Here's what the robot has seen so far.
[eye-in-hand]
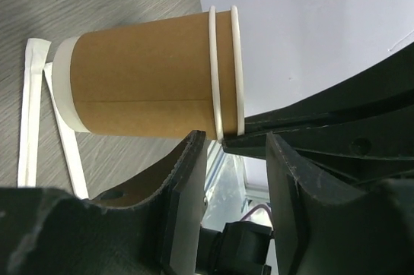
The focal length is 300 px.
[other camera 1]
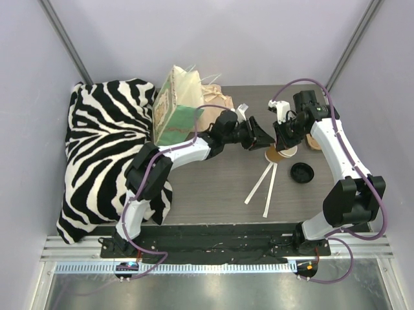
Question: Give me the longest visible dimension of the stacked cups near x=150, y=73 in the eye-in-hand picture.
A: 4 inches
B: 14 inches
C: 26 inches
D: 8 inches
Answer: A

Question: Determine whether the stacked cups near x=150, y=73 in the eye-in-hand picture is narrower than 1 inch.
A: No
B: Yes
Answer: A

